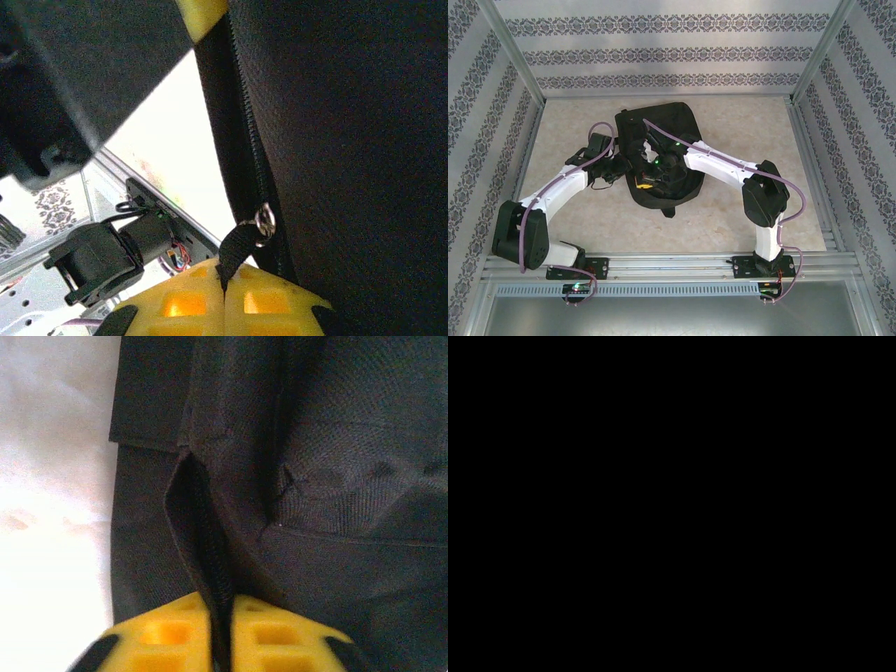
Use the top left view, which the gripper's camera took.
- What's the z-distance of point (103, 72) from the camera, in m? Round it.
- approximately 0.06 m
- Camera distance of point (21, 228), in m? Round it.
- approximately 0.57 m
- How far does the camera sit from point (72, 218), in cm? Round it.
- approximately 66 cm
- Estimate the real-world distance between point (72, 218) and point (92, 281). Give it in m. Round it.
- approximately 0.43 m
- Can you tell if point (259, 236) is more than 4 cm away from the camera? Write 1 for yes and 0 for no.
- 1
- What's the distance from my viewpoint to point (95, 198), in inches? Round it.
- approximately 24 in
